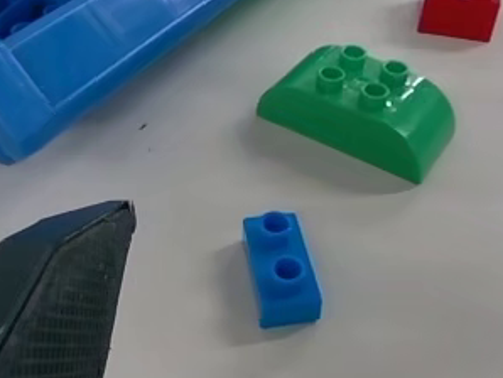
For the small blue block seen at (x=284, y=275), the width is 0.016 metres.
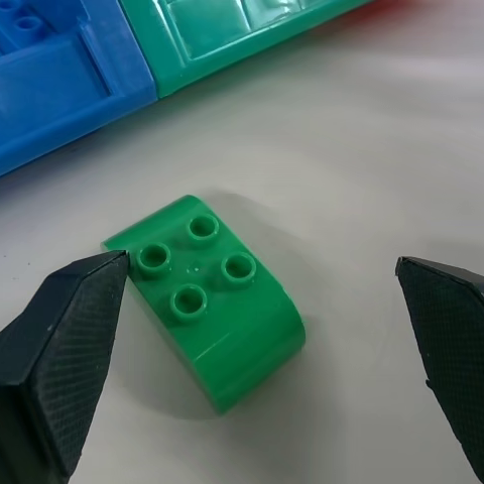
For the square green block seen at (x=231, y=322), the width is 0.032 metres.
